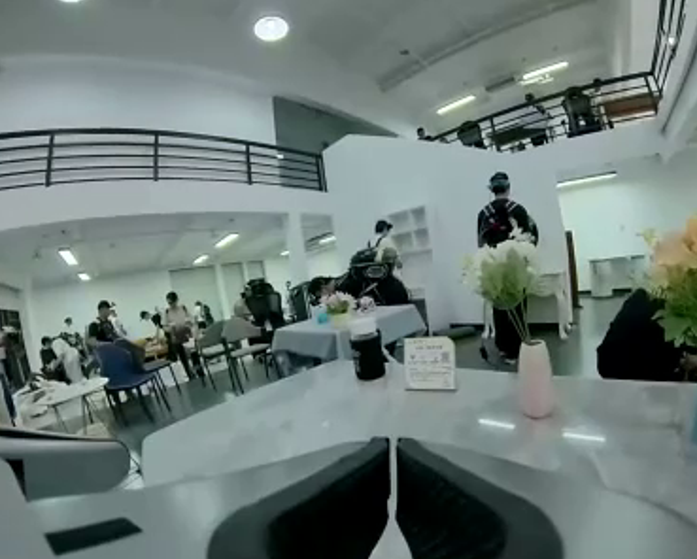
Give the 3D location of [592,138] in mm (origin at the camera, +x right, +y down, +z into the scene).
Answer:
(3716, -2338, 3303)

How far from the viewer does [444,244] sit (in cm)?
374.1

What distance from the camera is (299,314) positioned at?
4261 mm

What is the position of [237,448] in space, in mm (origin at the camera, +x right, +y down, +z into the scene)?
(-217, 310, 475)

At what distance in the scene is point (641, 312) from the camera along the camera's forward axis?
1.121 metres

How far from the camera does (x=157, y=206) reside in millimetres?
3626

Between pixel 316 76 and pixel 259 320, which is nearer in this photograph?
pixel 259 320

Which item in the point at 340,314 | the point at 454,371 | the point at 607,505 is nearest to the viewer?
the point at 607,505

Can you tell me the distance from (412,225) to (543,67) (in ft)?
17.602

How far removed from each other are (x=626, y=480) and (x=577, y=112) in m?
5.724

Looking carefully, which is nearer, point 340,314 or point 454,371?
point 454,371

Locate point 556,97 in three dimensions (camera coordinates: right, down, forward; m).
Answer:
(3.413, -3.250, 3.697)

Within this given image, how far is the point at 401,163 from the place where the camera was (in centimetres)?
414.6

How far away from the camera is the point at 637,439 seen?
231mm

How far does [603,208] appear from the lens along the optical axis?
368.3 centimetres

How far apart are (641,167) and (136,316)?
30.340 ft

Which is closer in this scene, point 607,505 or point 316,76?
point 607,505

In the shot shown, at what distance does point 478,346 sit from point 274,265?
4760 millimetres

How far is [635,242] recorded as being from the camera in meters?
3.340

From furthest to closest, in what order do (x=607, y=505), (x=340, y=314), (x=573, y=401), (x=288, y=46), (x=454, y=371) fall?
(x=288, y=46)
(x=340, y=314)
(x=454, y=371)
(x=573, y=401)
(x=607, y=505)

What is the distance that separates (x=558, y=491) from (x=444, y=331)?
364.2 cm

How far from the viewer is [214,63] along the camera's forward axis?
4.089 m

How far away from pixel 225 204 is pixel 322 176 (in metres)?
1.969
